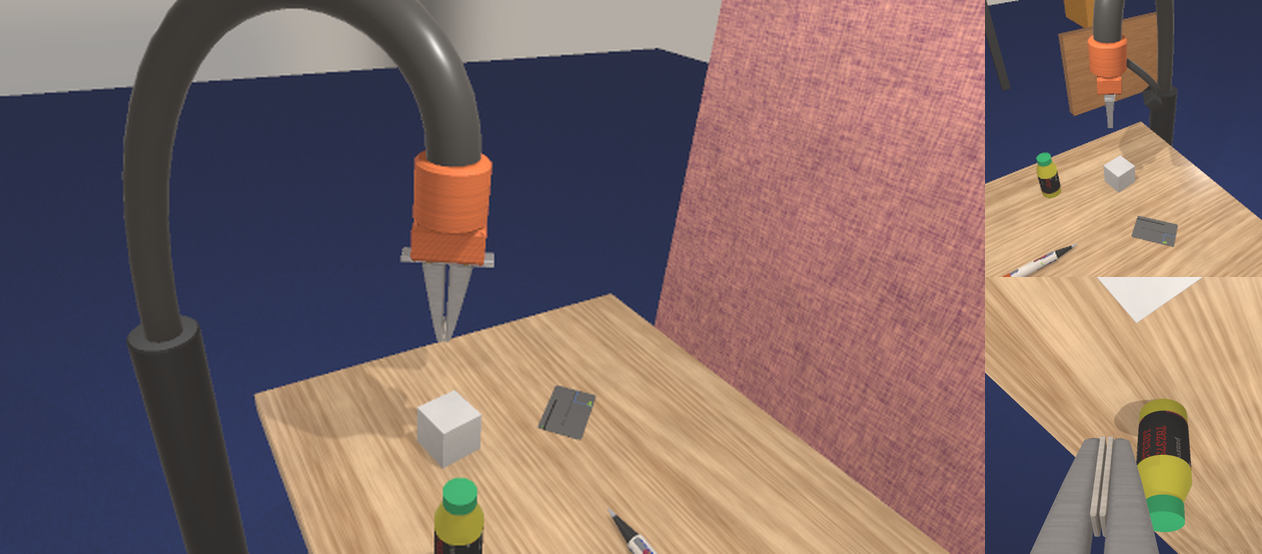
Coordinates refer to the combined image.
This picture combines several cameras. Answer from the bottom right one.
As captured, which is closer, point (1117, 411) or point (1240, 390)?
point (1240, 390)

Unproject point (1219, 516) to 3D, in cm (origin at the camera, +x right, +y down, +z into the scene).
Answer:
(12.4, 13.1, 42.7)

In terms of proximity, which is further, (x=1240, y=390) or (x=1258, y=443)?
(x=1258, y=443)

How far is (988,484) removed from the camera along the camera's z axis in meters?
1.670

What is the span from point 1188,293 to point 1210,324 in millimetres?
29

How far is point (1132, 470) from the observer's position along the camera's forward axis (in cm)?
8.3

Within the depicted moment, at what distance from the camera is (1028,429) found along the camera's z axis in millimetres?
1352

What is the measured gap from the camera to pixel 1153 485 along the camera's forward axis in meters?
0.238

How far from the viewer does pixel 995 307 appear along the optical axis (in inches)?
9.61

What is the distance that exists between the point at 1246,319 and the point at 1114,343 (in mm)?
98

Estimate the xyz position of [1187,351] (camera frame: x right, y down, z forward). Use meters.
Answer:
(0.049, -0.049, 0.256)

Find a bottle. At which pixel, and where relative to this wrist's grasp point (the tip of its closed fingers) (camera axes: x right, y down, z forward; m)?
[1164, 462], offset (0.034, 0.025, 0.148)

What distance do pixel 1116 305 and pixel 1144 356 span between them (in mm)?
47

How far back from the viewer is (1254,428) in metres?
0.308

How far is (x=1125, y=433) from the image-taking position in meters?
0.329

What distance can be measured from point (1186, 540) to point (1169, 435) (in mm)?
280

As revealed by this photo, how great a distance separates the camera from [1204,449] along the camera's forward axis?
33.6 centimetres
